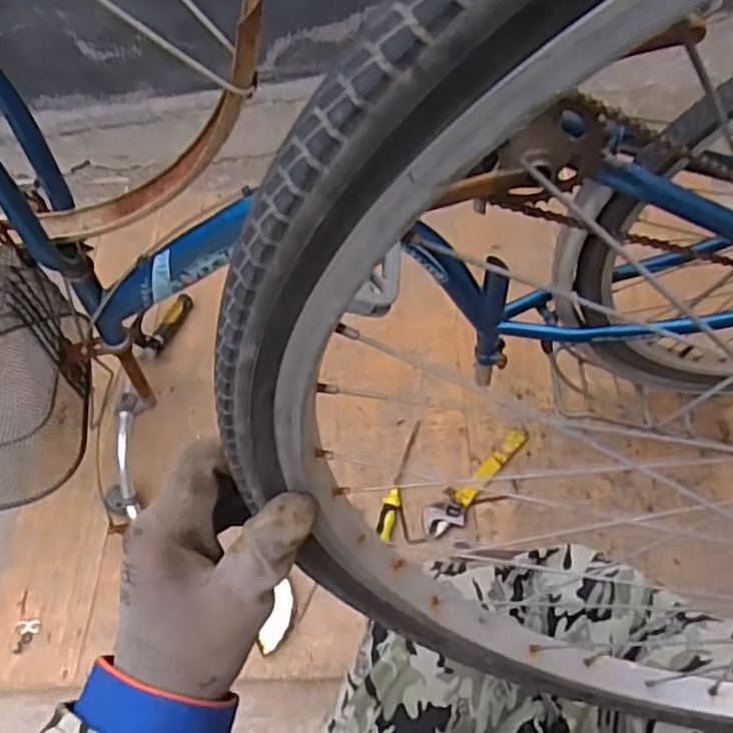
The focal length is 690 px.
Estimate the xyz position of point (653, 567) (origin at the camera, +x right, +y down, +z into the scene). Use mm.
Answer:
(421, 295, 1016)

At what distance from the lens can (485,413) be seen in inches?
46.15

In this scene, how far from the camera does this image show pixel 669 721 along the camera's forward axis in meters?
0.497

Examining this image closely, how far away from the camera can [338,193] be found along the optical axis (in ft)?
0.587

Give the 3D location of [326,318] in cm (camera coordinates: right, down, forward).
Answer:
(-1.3, -1.5, 22.3)

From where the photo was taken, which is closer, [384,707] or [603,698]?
[603,698]

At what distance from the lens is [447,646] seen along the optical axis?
1.499 feet

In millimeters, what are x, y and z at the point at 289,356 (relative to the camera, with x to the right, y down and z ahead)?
(-27, -3, 242)

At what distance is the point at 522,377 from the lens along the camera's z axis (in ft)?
3.946

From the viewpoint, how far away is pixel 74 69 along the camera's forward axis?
1532 millimetres

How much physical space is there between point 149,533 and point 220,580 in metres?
0.039

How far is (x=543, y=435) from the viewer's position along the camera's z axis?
113.3cm

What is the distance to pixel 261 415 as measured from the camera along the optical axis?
273mm

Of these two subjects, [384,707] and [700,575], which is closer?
[384,707]

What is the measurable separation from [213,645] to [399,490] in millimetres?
795

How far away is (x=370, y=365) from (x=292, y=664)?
51.6 centimetres

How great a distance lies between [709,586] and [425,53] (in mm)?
1048

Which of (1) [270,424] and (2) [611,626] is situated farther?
(2) [611,626]

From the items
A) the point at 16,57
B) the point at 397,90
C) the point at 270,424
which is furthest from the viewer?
the point at 16,57

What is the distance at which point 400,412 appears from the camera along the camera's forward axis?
1.181 meters

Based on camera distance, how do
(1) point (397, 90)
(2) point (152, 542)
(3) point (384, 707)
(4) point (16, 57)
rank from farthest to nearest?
(4) point (16, 57) → (3) point (384, 707) → (2) point (152, 542) → (1) point (397, 90)

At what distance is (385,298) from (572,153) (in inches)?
8.72

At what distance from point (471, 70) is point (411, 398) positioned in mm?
1079
